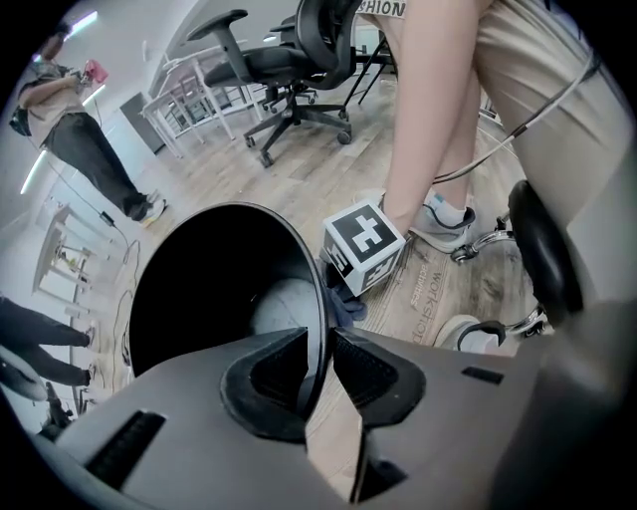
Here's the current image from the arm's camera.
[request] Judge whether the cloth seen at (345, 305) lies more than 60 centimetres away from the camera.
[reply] nope
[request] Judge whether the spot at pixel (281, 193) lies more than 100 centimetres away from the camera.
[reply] nope
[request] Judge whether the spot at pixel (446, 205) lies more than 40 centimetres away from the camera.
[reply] nope
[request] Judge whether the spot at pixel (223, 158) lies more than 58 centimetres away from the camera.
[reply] yep
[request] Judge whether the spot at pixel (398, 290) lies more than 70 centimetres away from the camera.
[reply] nope
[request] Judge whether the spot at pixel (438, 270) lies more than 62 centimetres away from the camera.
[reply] nope
